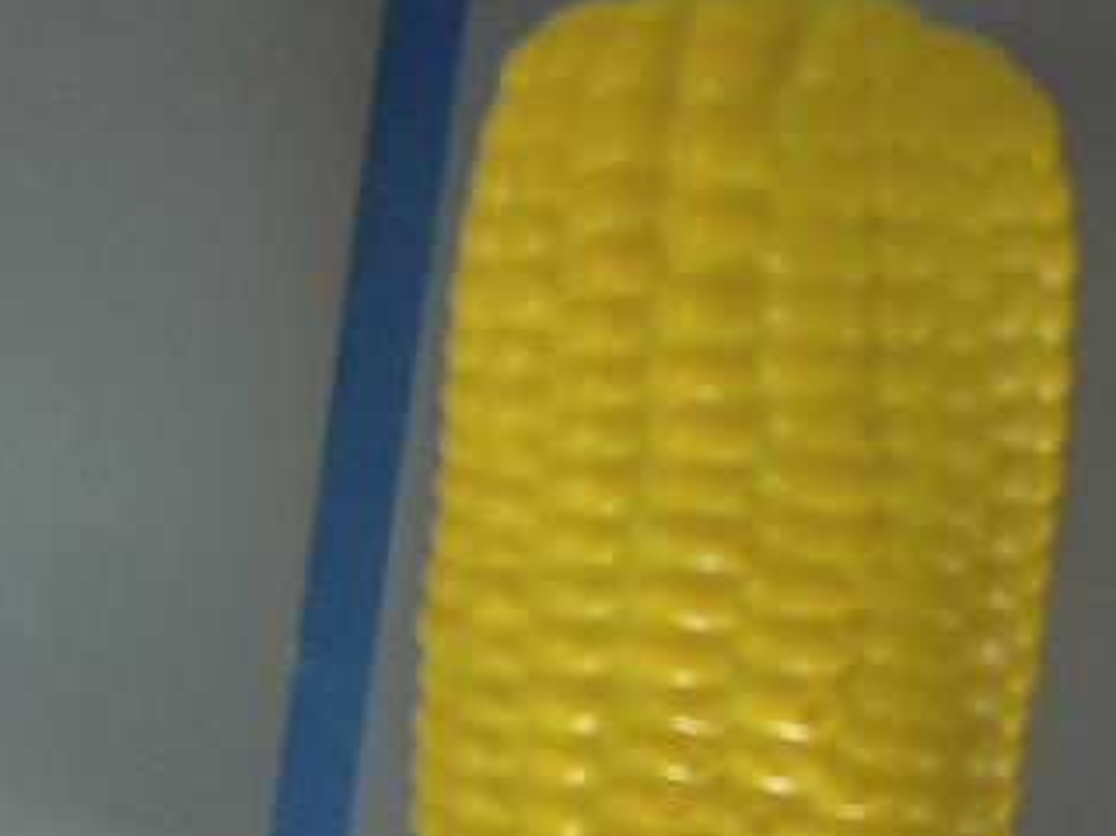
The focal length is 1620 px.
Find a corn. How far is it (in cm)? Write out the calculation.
Location: (764, 278)
Edge pixels: (419, 634), (1029, 691)
Size in pixels = √((1029 − 419)² + (691 − 634)²) = 613 px
Real size ≈ 5.2 cm
Distance from the camera = focal length × real size ÷ size in pixels = 1620 × 5.2 ÷ 613 = 13.7 cm
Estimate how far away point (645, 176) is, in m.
0.128
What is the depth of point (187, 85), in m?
0.192
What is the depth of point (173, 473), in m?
0.196
